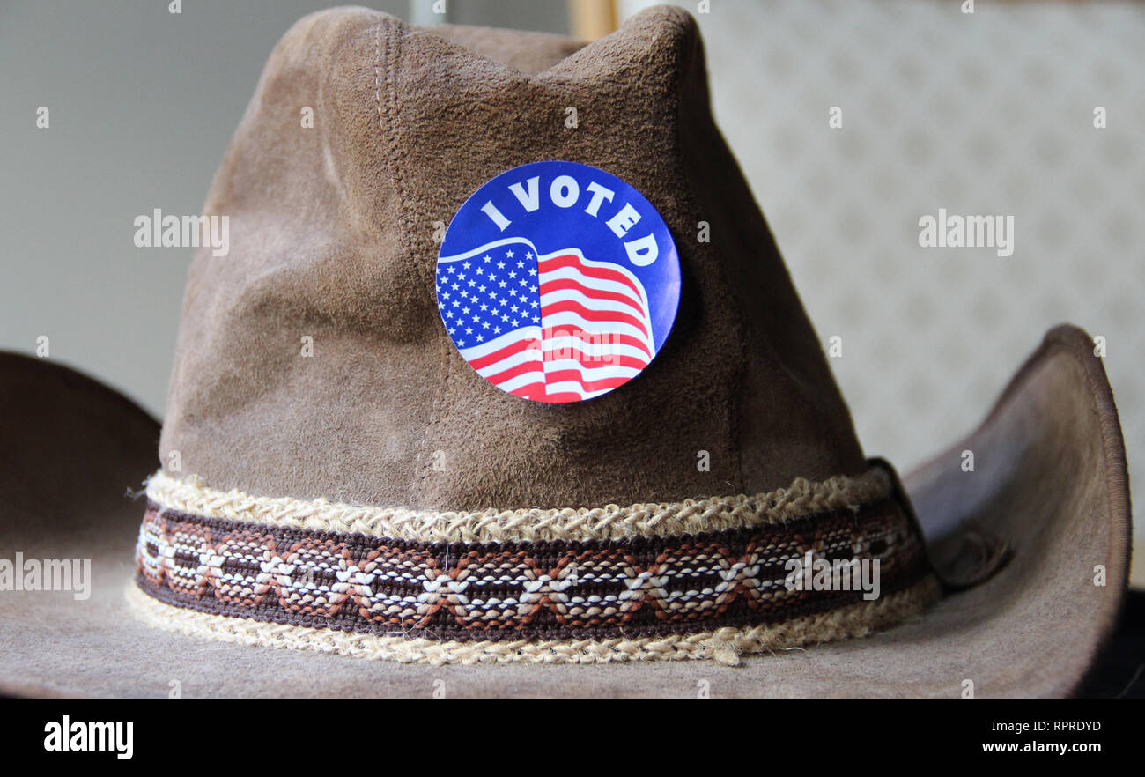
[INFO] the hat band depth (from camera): 30.3 centimeters
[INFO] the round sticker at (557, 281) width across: 5.0 centimeters
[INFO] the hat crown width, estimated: 13.3 centimeters
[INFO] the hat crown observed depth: 31.4 centimeters
